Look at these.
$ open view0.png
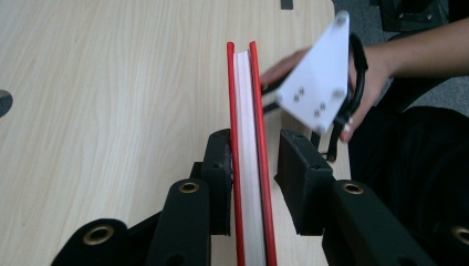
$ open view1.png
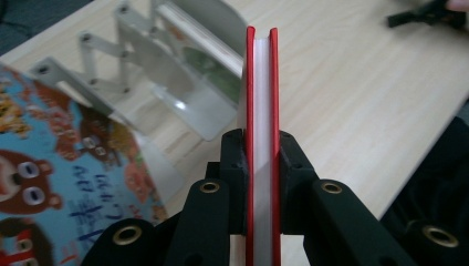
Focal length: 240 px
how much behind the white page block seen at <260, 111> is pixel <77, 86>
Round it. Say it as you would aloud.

seventeen centimetres

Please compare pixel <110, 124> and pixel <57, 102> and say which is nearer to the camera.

pixel <57, 102>

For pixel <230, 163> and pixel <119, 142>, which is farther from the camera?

pixel <119, 142>

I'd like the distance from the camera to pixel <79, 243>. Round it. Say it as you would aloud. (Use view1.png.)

sixteen centimetres

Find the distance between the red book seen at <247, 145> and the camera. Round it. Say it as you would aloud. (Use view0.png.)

ten centimetres

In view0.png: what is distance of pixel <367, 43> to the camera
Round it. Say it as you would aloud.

one hundred nineteen centimetres

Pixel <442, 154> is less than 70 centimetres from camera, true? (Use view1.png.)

yes

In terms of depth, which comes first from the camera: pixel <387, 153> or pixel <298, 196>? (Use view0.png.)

pixel <298, 196>

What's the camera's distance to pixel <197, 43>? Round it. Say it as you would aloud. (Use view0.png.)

thirty-nine centimetres

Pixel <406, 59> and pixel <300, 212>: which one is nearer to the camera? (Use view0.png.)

pixel <300, 212>

